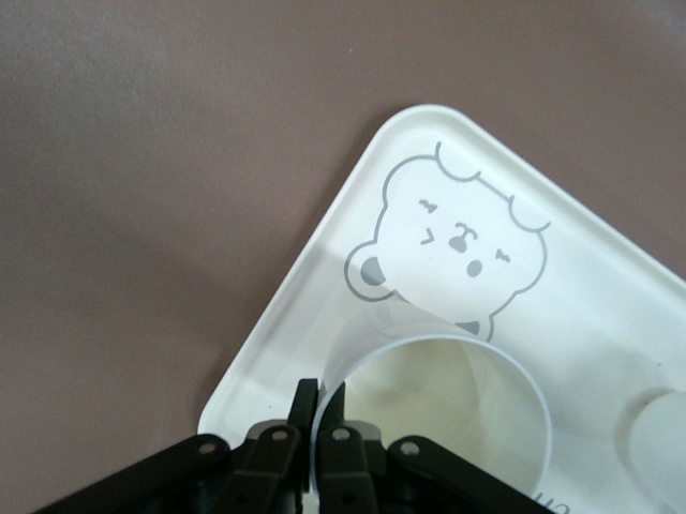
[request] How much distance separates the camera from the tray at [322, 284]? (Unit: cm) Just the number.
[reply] 21.2
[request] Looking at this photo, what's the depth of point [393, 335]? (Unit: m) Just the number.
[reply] 0.148
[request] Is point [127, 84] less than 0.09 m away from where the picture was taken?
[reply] Nope.
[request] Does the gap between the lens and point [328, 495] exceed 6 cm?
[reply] Yep.
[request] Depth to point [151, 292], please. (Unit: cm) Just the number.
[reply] 20.5
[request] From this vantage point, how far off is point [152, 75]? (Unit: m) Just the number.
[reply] 0.193
